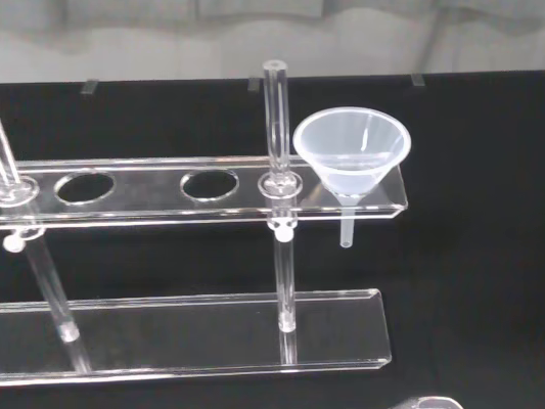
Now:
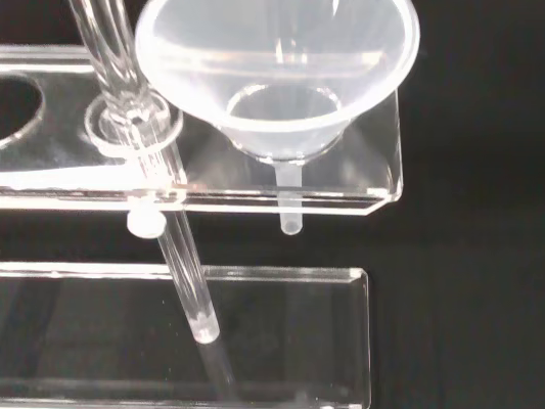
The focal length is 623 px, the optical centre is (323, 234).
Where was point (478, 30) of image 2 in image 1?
[433, 155]
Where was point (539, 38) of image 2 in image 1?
[472, 158]
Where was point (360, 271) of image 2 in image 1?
[376, 290]
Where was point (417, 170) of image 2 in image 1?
[404, 235]
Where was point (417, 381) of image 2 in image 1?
[417, 347]
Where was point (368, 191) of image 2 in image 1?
[391, 205]
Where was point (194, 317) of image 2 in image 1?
[285, 310]
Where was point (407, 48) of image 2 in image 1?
[403, 149]
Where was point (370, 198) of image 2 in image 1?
[393, 209]
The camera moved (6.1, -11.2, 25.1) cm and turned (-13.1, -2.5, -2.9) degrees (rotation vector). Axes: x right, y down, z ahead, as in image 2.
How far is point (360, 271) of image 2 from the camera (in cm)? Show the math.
Match in image 1: (376, 290)
Lens distortion: small
With the camera's turn undone = (376, 290) rotated by (13.1, 2.5, 2.9) degrees = (405, 150)
Parallax in y = 150 - 271 = -121 px
Pixels from centre = 150 - 234 = -84 px
Depth = (focal length * move down - pixels from centre * move ahead) / parallax = (623 * (-11.2) - (-84) * 25.1) / (-121) = (-6977.6 - (-2108.4)) / (-121) = -4869.2 / (-121) = 40.2 cm
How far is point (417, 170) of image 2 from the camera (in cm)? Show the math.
Match in image 1: (404, 235)
Lens distortion: small
With the camera's turn undone = (404, 235) rotated by (13.1, 2.5, 2.9) degrees = (438, 95)
Parallax in y = 95 - 170 = -75 px
Pixels from centre = 95 - 234 = -139 px
Depth = (focal length * move down - pixels from centre * move ahead) / parallax = (623 * (-11.2) - (-139) * 25.1) / (-75) = (-6977.6 - (-3488.9)) / (-75) = -3488.7 / (-75) = 46.5 cm
